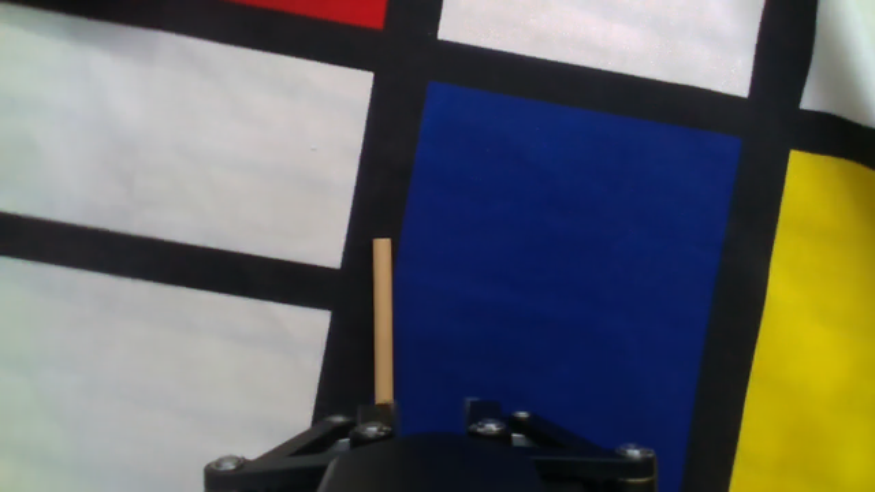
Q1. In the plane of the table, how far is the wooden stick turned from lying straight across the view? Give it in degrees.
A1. 90 deg

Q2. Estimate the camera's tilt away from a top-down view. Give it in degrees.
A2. 3 deg

